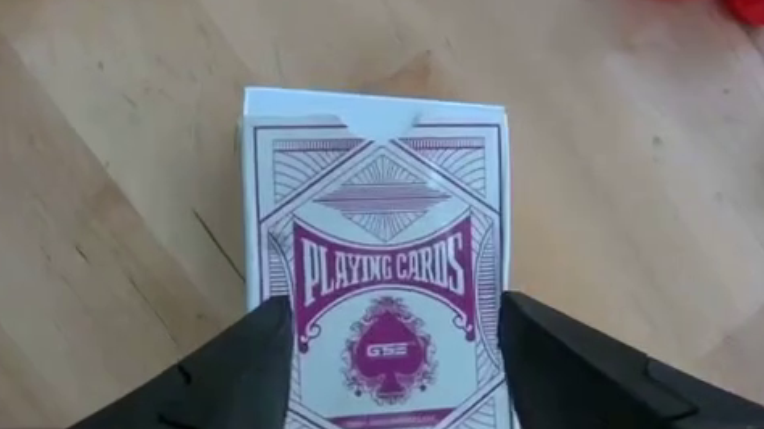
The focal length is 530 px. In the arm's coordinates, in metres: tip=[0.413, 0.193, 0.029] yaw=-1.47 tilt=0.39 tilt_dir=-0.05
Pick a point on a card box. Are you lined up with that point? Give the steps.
Card box: pixel (381, 308)
Spot straight below the gripper: (396, 312)
Error right in the image ≈ -0.004 m
Error up in the image ≈ 0.000 m
Image right, in the arm's axes = (cos(yaw), sin(yaw)) = (cos(-1.47), sin(-1.47)) = (0.101, -0.995)
Image up, in the arm's axes = (-sin(yaw), cos(yaw)) = (0.995, 0.101)
Move = error right * image right + error up * image up = -0.004 * (0.101, -0.995) + 0.000 * (0.995, 0.101) = (0.000, 0.004) m
Target = tip + move = (0.413, 0.193) + (0.000, 0.004) = (0.413, 0.197) m
Distance to move = sqrt(0.000^2 + 0.004^2) = 0.004 m
Lined up (within 0.02 m)? 0.004 < 0.02, so yes
